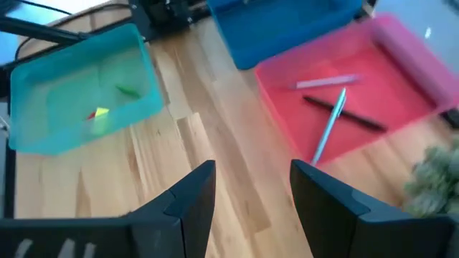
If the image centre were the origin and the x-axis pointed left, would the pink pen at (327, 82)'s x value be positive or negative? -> Negative
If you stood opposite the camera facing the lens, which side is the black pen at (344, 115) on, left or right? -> Left
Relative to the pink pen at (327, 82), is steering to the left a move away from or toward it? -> Away from
